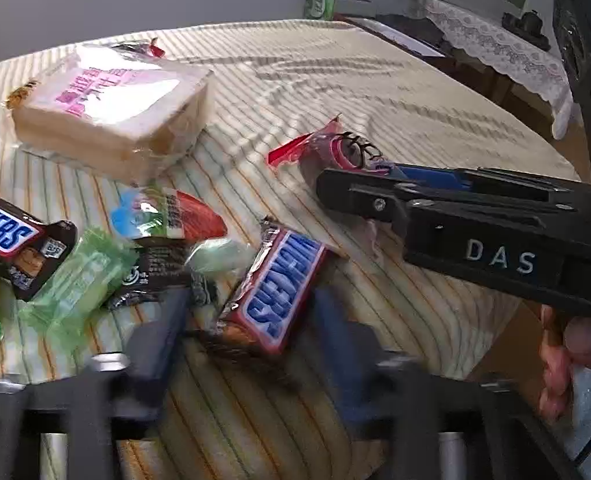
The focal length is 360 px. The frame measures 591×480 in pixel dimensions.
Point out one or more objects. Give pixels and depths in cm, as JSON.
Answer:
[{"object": "red-and-blue packet", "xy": [173, 213], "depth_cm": 13.0}]

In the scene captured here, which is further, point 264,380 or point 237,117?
point 237,117

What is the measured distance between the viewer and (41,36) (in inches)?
19.90

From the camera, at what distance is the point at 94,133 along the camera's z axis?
0.145 meters

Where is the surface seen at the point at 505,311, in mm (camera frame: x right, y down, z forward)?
(119, 42, 173)

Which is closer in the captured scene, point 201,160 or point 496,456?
point 496,456

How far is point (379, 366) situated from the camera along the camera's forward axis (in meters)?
0.078

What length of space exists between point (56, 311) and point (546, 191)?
20.4 cm

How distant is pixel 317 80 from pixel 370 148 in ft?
0.534

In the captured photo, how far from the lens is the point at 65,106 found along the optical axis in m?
0.146

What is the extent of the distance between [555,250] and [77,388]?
0.120 metres

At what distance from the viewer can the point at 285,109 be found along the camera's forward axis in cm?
24.6

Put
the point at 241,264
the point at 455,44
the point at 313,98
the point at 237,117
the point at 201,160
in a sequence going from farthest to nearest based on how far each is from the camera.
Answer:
the point at 455,44 > the point at 313,98 > the point at 237,117 > the point at 201,160 > the point at 241,264

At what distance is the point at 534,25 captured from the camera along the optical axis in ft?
3.142

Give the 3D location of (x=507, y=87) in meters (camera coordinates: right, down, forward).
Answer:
(0.892, -0.587, 1.173)

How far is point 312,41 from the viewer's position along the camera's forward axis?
384mm

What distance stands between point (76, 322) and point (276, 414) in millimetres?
73

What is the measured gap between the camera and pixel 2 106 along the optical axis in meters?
0.187
